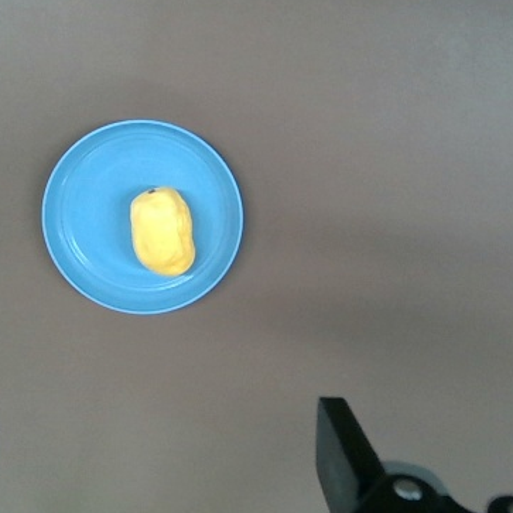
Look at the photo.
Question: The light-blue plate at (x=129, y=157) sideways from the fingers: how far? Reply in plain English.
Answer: Around 5.3cm left.

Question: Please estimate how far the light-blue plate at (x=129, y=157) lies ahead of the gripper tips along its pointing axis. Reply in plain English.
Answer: Approx. 39.5cm.

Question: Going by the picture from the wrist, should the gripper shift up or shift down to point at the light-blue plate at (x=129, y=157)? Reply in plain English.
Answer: Needs to go up.

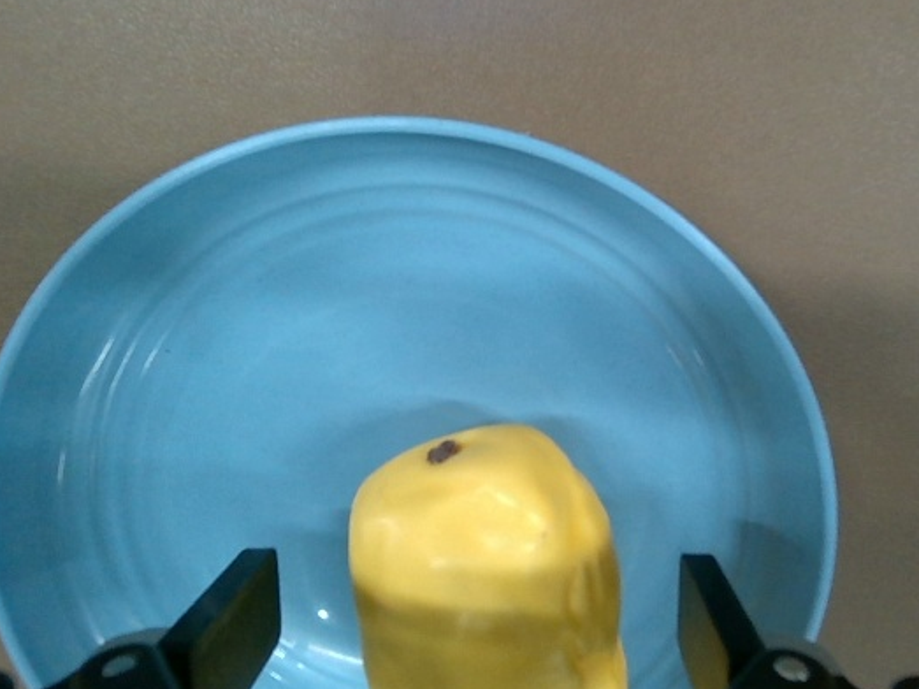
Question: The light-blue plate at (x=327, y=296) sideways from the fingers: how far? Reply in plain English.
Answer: Around 3.8cm left.

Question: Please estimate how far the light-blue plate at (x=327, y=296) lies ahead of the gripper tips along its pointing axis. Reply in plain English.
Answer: Approx. 0.7cm.

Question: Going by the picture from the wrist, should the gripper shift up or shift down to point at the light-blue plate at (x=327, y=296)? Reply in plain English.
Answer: Needs to go up.

